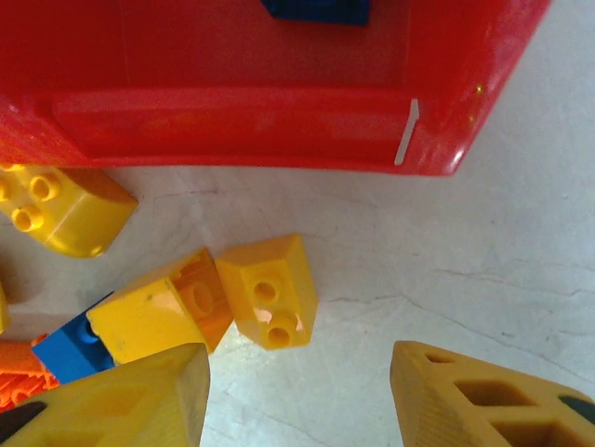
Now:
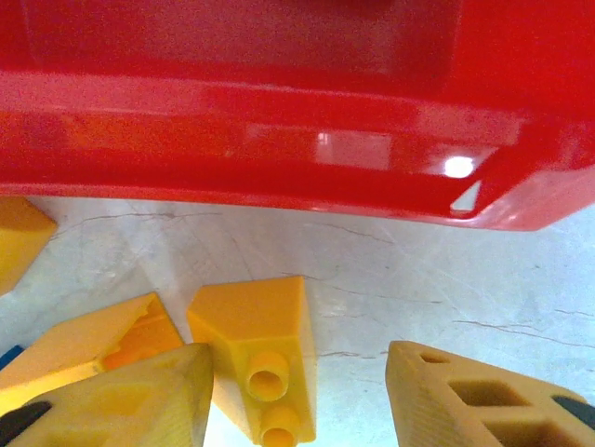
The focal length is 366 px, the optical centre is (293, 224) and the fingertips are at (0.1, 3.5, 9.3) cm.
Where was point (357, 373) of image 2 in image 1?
[358, 316]
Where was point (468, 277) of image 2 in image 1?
[438, 232]
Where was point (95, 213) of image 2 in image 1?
[163, 192]
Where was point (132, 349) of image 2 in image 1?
[188, 281]
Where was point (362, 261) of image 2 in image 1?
[355, 222]
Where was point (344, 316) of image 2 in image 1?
[344, 267]
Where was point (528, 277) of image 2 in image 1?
[487, 231]
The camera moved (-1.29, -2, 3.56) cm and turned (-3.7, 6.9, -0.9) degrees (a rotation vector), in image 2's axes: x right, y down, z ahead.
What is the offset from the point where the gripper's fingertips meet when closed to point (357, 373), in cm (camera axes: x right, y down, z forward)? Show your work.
Same point in image 1: (358, 316)
Lens distortion: small
Without the rotation = (358, 316) rotated by (3.7, -6.9, 0.9) degrees = (311, 291)
Shift in y = 291 - 373 = -82 px
Pixels from centre = 291 - 224 = 67 px
Depth = (focal length × move down - pixels from centre × move ahead) / shift = (366 × (-2) - 67 × 3.56) / (-82) = (-732 - 238.52) / (-82) = -970.52 / (-82) = 11.8 cm
Right of the camera = (x - centre x) × depth / focal length = (357 - 293) × 11.8 / 366 = 2.1 cm
Down from the camera = (y - centre y) × depth / focal length = (373 - 224) × 11.8 / 366 = 4.8 cm
Offset = (right, down, depth) - fingertips = (2.1, 4.8, 11.8) - (0.1, 3.5, 9.3) = (2.0, 1.3, 2.5) cm
Between the fingers? no
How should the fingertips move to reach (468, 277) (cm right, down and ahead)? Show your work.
Same point in image 1: (438, 232)
Lens distortion: small
Without the rotation = (438, 232) rotated by (3.7, -6.9, 0.9) degrees = (389, 210)
Shift in x = 389 - 468 = -79 px
Pixels from centre = 389 - 293 = 96 px
Depth = (focal length × move right - pixels from centre × move ahead) / shift = (366 × (-1.29) - 96 × 3.56) / (-79) = (-472.14 - 341.76) / (-79) = -813.9 / (-79) = 10.3 cm
Right of the camera = (x - centre x) × depth / focal length = (468 - 293) × 10.3 / 366 = 4.9 cm
Down from the camera = (y - centre y) × depth / focal length = (277 - 224) × 10.3 / 366 = 1.5 cm
Offset = (right, down, depth) - fingertips = (4.9, 1.5, 10.3) - (0.1, 3.5, 9.3) = (4.8, -2.0, 1.0) cm
Between the fingers? no
